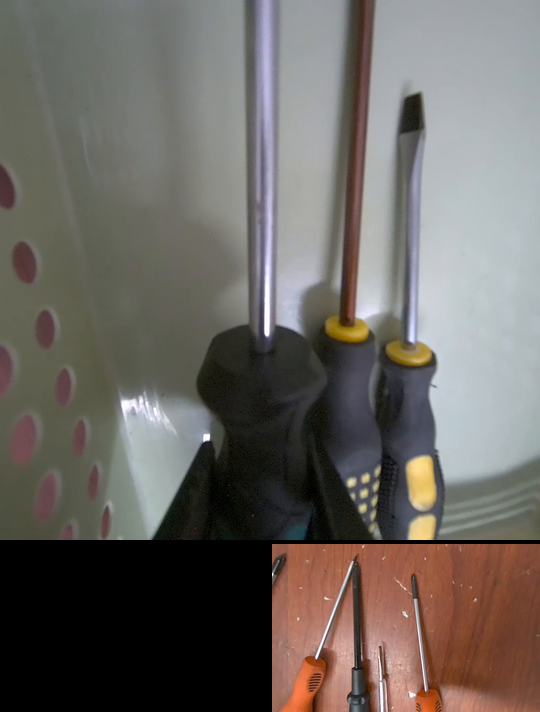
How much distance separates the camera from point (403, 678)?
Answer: 0.148 meters.
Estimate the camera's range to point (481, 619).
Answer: 0.129 meters.
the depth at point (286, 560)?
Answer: 0.150 meters.
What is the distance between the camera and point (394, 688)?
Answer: 0.151 meters.
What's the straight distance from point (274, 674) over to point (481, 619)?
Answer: 0.166 meters.
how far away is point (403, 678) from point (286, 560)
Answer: 0.113 meters.
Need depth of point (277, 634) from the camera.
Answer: 0.163 meters.
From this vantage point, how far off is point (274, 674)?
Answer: 0.171 meters.
